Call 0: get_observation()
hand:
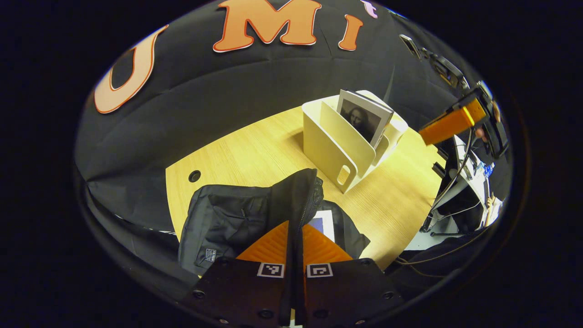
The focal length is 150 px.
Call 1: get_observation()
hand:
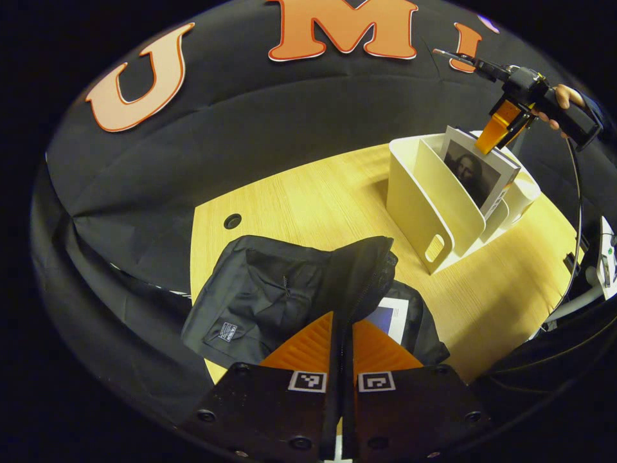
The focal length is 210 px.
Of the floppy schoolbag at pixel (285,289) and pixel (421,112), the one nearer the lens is the floppy schoolbag at pixel (285,289).
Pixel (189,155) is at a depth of 419 mm.
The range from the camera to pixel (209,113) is 337 mm.
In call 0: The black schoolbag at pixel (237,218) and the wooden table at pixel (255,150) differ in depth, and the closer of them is the black schoolbag.
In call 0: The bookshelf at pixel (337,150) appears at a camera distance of 319 mm.
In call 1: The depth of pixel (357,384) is 60 mm.
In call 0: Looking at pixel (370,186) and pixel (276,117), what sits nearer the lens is pixel (370,186).
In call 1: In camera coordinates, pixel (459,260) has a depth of 345 mm.
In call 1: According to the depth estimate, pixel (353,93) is 383 mm from the camera.
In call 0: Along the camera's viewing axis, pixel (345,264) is 63 mm out.
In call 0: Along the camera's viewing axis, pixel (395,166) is 449 mm out.
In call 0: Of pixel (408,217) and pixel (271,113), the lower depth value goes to pixel (408,217).
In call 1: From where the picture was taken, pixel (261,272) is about 358 mm away.
